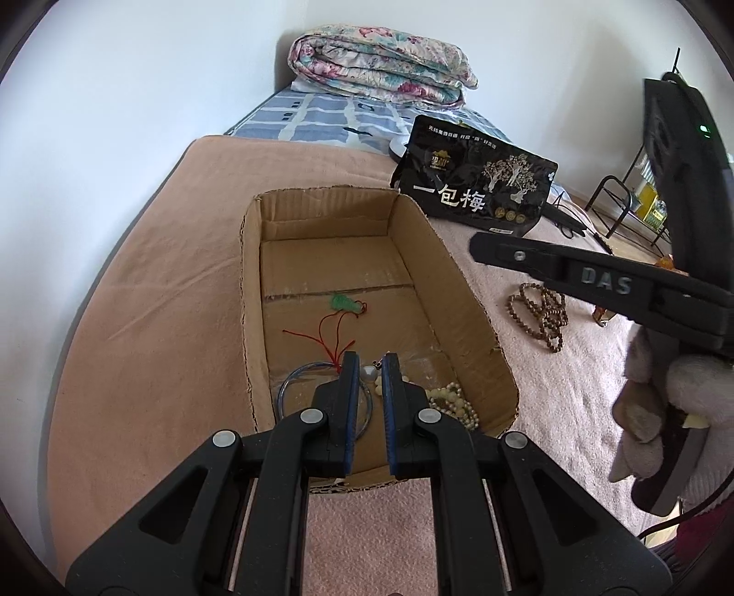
Prompt: At what distance from the camera does the surface at 211,313 appear? A rough figure will do.
Response: 0.23 m

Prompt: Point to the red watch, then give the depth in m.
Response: I'd need a view that shows the red watch, and this one doesn't.

Prompt: I want to know how far the open cardboard box at 464,294 is from the camera. A rough figure will do.
Response: 0.23 m

